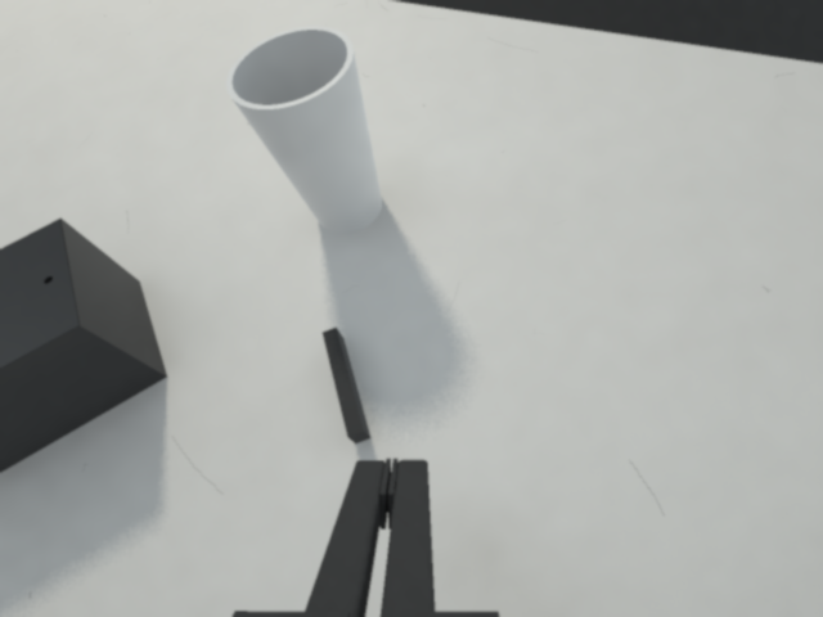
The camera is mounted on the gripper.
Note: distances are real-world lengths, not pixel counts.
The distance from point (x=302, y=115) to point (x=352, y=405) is 14.1cm.
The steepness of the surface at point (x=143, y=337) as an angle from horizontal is 90°.
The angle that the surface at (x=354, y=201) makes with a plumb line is 6°.
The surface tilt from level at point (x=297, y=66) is 84°.
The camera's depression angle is 59°.
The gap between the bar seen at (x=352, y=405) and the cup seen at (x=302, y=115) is 7.5cm.
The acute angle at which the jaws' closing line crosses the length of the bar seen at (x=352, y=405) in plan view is 72°.
